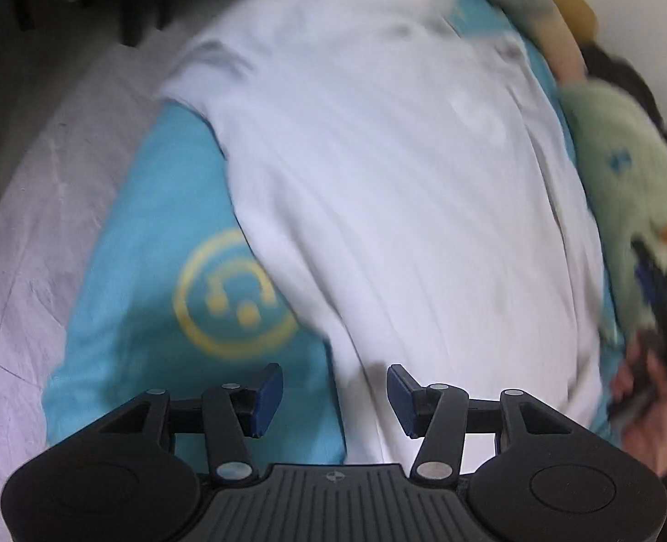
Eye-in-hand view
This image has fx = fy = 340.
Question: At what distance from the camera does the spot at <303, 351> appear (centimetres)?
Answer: About 20.0cm

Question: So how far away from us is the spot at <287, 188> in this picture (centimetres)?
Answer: About 22.4cm

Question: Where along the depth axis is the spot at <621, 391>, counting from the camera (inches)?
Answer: About 15.0in

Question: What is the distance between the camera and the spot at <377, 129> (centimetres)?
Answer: About 27.1cm

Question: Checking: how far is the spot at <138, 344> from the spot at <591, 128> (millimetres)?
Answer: About 722mm

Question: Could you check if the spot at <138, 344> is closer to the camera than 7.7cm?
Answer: No

